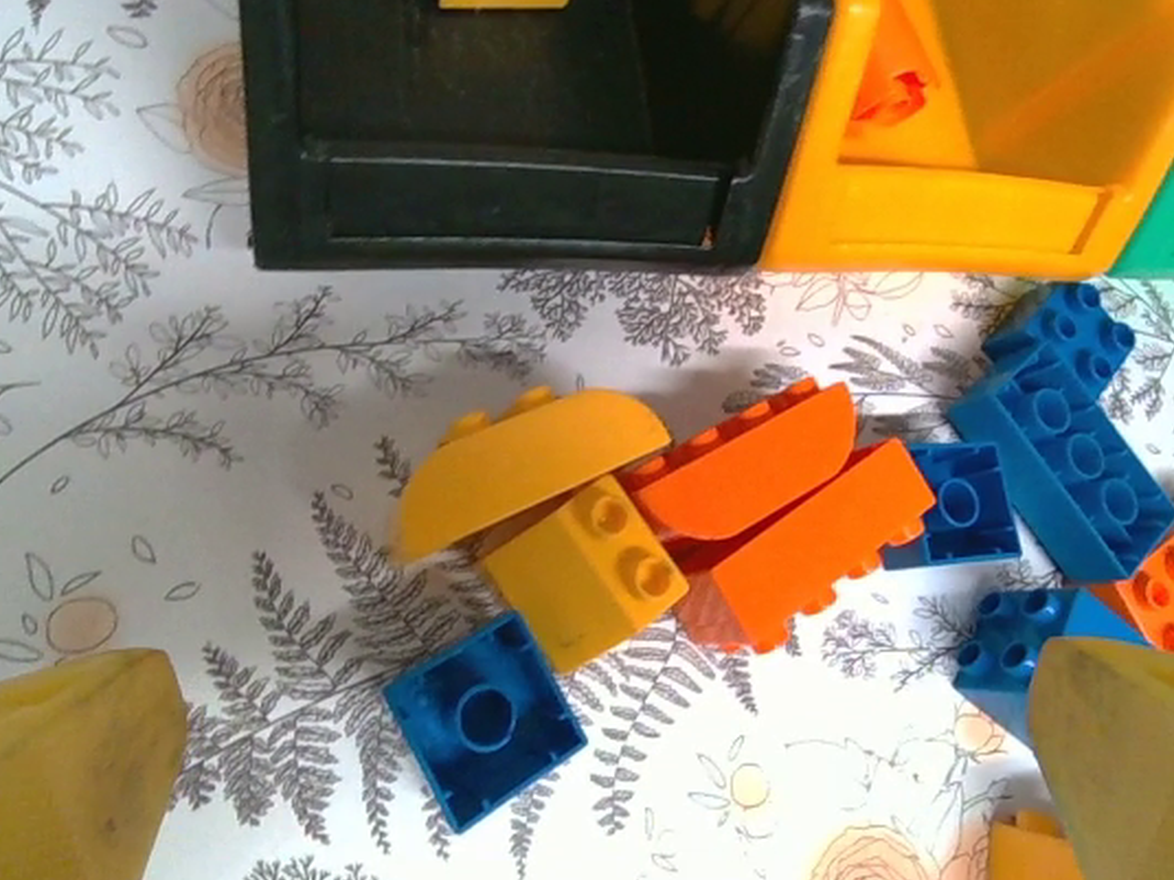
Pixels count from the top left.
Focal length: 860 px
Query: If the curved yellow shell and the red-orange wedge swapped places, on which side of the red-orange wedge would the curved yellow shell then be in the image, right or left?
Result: right
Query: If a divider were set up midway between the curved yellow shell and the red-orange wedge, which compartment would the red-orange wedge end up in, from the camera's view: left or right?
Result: right
